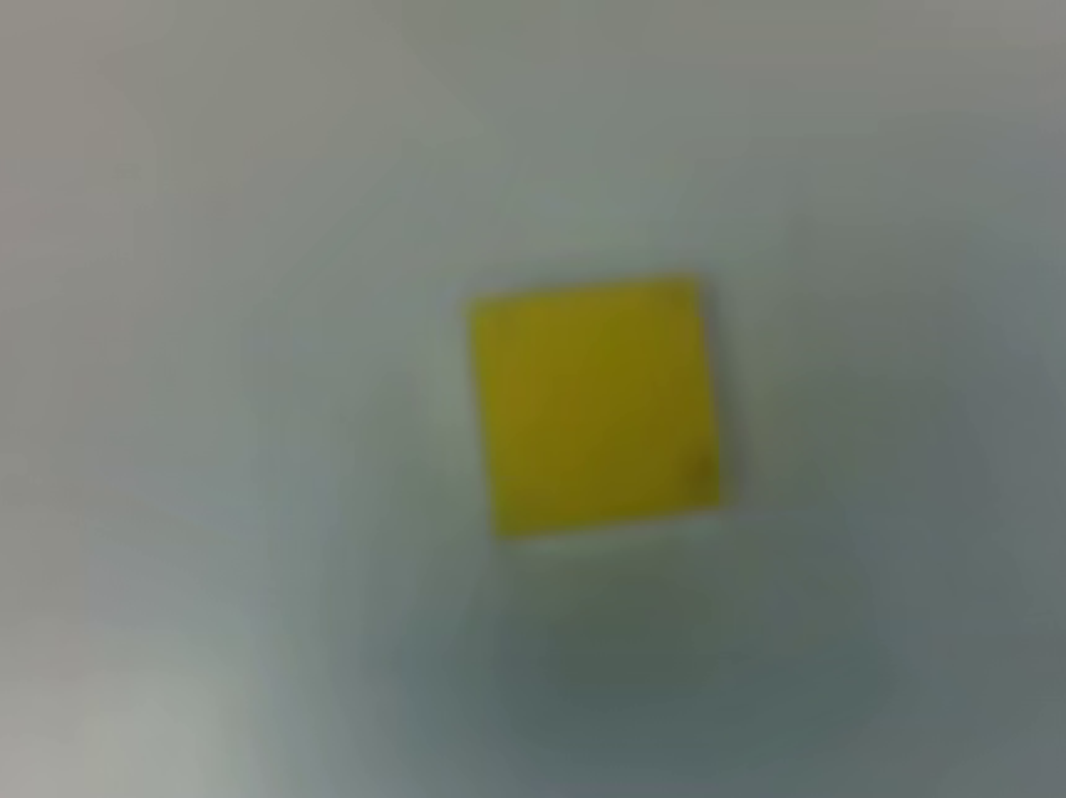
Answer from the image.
Input: I'm about to grab the loose yellow cube. How wide is it (m)? Reply in plain English.
Output: The loose yellow cube is roughly 0.042 meters across.
